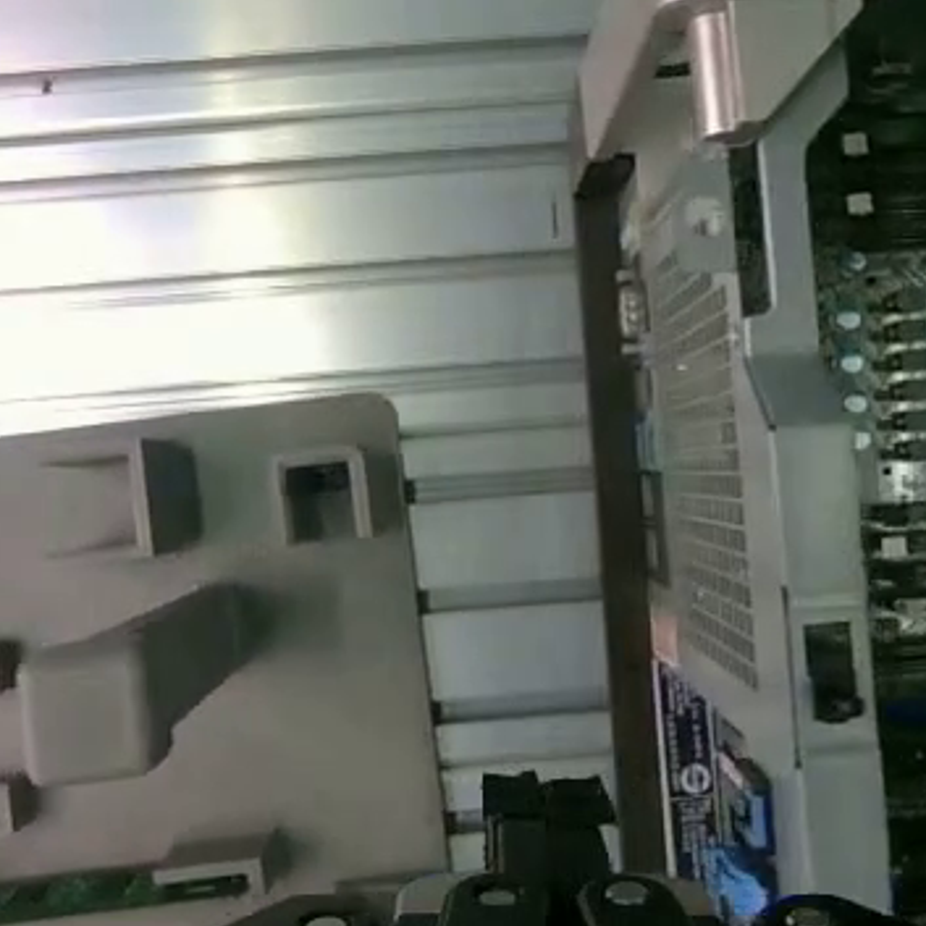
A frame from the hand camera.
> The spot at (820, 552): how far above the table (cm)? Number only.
16.4
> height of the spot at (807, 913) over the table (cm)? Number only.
25.9
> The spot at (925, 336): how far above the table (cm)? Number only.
1.6
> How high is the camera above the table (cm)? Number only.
36.9
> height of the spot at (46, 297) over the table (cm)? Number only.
0.0
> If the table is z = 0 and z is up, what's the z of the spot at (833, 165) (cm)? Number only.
2.5
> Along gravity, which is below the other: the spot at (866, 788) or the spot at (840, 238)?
spot at (840, 238)
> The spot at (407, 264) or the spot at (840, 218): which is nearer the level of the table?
spot at (407, 264)
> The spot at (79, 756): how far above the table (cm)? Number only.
14.1
